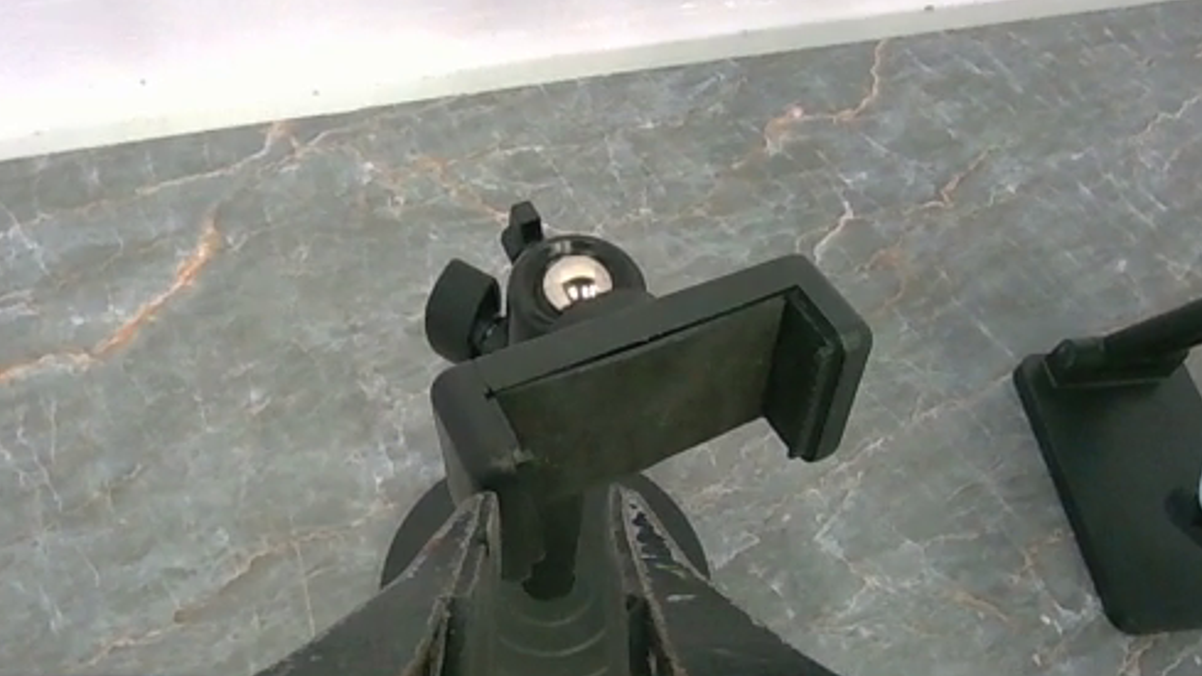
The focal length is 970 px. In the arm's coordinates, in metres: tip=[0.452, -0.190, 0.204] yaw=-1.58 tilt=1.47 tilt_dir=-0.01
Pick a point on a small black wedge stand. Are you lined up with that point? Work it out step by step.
Small black wedge stand: at (1122, 424)
Spot straight below the gripper: (552, 547)
Error right in the picture ≈ 0.224 m
Error up in the picture ≈ 0.132 m
Picture right, in the arm's axes = (cos(yaw), sin(yaw)) = (cos(-1.58), sin(-1.58)) = (-0.009, -1.000)
Picture up, in the arm's axes = (-sin(yaw), cos(yaw)) = (1.000, -0.009)
Move = error right · picture right + error up · picture up = 0.224 · (-0.009, -1.000) + 0.132 · (1.000, -0.009) = (0.130, -0.225) m
Goal = tip + move = (0.452, -0.190) + (0.130, -0.225) = (0.582, -0.415) m
Length of the move = √(0.130² + (-0.225)²) = 0.260 m
Lined up (within 0.02 m)? 0.260 ≥ 0.02, so no
